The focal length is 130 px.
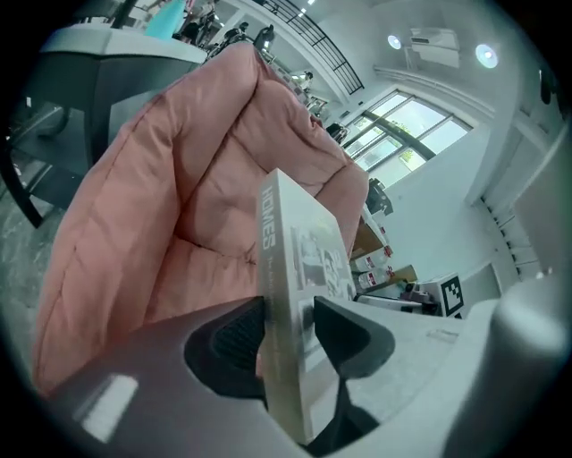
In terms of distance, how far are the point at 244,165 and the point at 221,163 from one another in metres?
0.060

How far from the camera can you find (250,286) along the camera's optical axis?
39.3cm

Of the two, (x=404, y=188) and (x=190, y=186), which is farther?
(x=404, y=188)

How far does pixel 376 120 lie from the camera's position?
3192 mm

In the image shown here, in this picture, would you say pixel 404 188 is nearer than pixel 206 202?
No

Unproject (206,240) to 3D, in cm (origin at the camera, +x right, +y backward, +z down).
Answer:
(-22.0, -32.8, 2.5)

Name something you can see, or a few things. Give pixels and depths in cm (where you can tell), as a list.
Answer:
- sofa (178, 207): 25.3 cm
- book (299, 294)

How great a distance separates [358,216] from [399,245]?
2622 millimetres

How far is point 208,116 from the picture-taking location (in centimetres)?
19.1

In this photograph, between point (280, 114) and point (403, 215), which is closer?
point (280, 114)

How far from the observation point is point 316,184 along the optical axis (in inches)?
17.33

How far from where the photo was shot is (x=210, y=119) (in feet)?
0.648

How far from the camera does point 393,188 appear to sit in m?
2.478

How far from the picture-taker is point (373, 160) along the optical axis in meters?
3.278

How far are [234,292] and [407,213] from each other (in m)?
3.199

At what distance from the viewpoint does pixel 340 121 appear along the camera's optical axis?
3.954 meters

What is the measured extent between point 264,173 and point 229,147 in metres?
0.119

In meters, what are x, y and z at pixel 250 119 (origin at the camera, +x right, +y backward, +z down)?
(-0.092, -0.269, -0.274)
